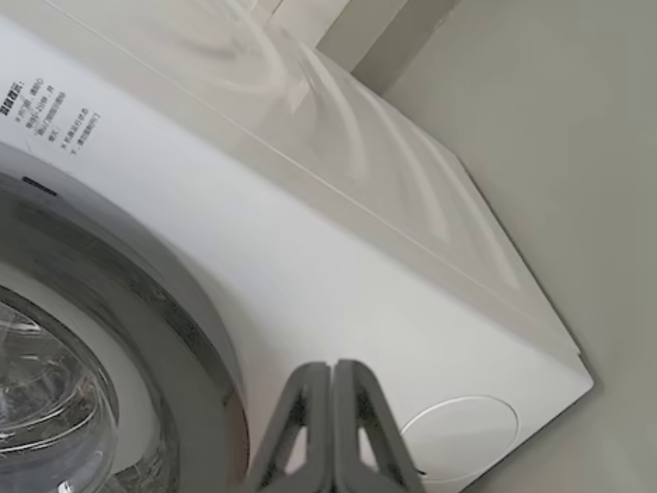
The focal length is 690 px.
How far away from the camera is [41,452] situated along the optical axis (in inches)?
21.15

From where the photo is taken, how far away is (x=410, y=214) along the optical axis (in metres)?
0.599

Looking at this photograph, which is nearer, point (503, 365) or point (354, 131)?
point (503, 365)

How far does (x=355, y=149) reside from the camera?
63.7 centimetres

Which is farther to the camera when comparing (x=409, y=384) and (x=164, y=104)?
(x=409, y=384)

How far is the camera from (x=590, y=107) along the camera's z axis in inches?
31.17

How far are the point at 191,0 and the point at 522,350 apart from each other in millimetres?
412

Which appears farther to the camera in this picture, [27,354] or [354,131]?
[354,131]

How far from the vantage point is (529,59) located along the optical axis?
0.938 meters

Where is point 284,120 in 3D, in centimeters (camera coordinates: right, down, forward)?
(-3.6, -9.9, 56.3)

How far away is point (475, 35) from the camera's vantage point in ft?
3.609

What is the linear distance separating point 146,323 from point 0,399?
0.184 metres

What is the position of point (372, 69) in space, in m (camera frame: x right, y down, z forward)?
(0.075, -0.303, 1.244)

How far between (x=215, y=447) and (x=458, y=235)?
0.312 m

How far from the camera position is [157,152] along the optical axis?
0.399m

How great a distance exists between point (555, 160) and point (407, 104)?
0.423 metres

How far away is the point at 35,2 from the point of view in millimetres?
397

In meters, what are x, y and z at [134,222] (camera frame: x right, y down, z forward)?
(-0.117, -0.014, 0.417)

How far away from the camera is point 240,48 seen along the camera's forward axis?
24.75 inches

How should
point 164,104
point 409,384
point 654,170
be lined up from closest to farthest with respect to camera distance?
point 164,104, point 409,384, point 654,170

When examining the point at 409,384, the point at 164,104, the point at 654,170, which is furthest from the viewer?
the point at 654,170

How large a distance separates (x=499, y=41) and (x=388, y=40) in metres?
0.246

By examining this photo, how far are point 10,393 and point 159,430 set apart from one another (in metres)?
0.128
